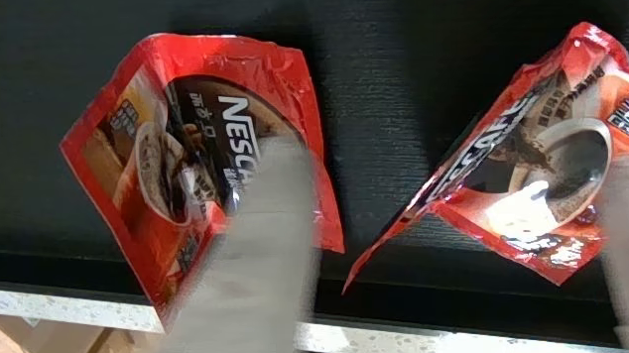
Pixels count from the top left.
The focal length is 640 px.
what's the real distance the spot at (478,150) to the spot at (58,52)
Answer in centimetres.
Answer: 10.5 cm.
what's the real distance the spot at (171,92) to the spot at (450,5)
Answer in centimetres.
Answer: 6.9 cm.
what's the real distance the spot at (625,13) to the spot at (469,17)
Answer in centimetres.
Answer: 2.8 cm.
